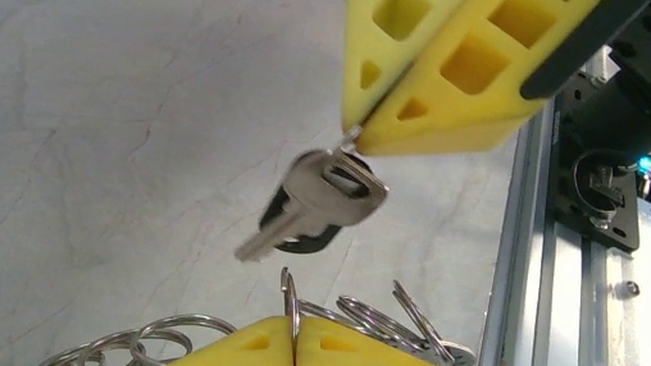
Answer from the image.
- Which way, right or left, should the view swing so the shot moves off the aluminium rail at pixel (536,270) and onto the black key at pixel (314,241)?
- left
- Leave the rightmost of the two items and take the other. Which one gets taken, the aluminium rail at pixel (536,270) or the black key at pixel (314,241)?
- the black key
- If a flash went off at the camera, which object would its light reach first, the black key at pixel (314,241) or the aluminium rail at pixel (536,270)?
- the black key
